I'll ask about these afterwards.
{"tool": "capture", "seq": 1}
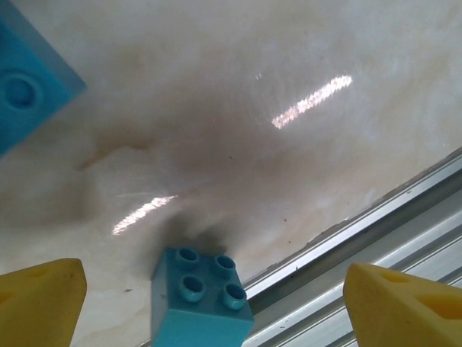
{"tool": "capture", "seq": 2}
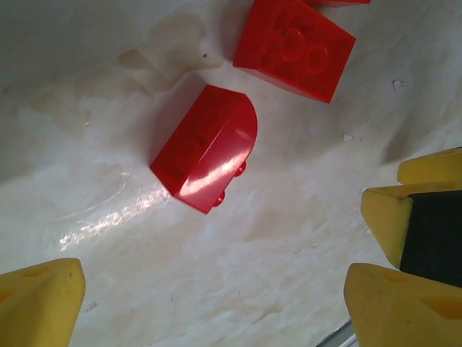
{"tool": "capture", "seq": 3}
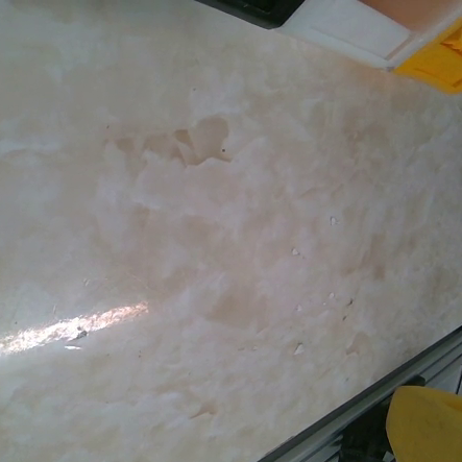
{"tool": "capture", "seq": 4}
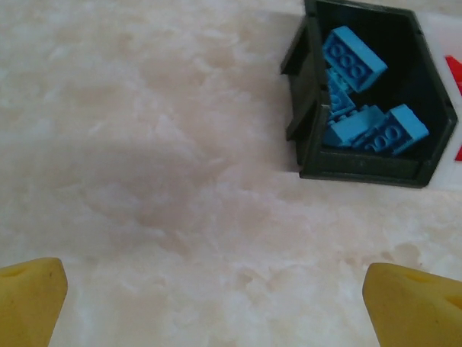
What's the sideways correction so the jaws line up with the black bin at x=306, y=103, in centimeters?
7.9 centimeters right

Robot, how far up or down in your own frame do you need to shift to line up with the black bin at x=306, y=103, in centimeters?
0.7 centimeters up

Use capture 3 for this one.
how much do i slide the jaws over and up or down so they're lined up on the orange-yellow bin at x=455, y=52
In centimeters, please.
19.9 centimeters right, 7.4 centimeters up

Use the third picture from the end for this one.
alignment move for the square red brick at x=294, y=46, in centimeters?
3.3 centimeters right, 6.2 centimeters up

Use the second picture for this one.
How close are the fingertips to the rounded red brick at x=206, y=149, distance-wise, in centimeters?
4.5 centimeters

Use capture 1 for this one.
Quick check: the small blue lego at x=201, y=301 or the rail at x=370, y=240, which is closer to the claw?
the small blue lego

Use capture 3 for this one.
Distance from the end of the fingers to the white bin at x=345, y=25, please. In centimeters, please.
22.5 centimeters

